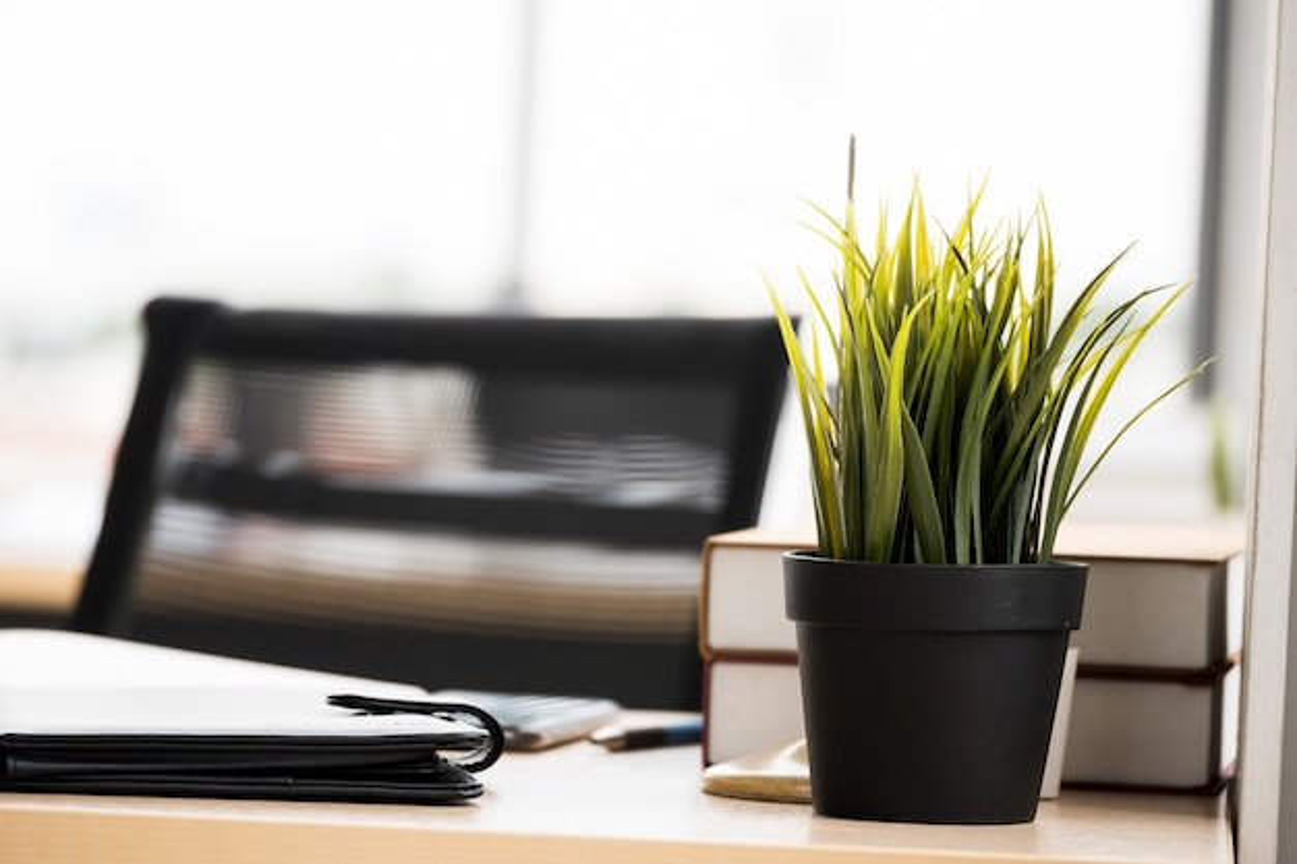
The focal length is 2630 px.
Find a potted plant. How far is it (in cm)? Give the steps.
Pixel: (947, 506)
Endpoints: (916, 817), (972, 195)
Apparent size = √((972 - 916)² + (817 - 195)²) = 625 px
Physical size ≈ 24.5 cm
Depth = focal length × physical size / apparent size = 2630 × 24.5 / 625 = 103.1 cm
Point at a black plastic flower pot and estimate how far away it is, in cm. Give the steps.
Pixel: (931, 684)
Endpoints: (802, 709), (1065, 657)
Apparent size = √((1065 - 802)² + (709 - 657)²) = 268 px
Physical size ≈ 10.4 cm
Depth = focal length × physical size / apparent size = 2630 × 10.4 / 268 = 102.1 cm
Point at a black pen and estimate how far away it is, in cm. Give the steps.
Pixel: (649, 736)
Endpoints: (591, 740), (701, 732)
Apparent size = √((701 - 591)² + (740 - 732)²) = 110 px
Physical size ≈ 5.2 cm
Depth = focal length × physical size / apparent size = 2630 × 5.2 / 110 = 124.3 cm
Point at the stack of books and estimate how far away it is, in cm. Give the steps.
Pixel: (1121, 651)
Endpoints: (703, 643), (1237, 659)
Apparent size = √((1237 - 703)² + (659 - 643)²) = 534 px
Physical size ≈ 23.1 cm
Depth = focal length × physical size / apparent size = 2630 × 23.1 / 534 = 113.8 cm
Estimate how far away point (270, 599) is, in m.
1.842
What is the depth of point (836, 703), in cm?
103.0
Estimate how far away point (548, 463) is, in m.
1.832
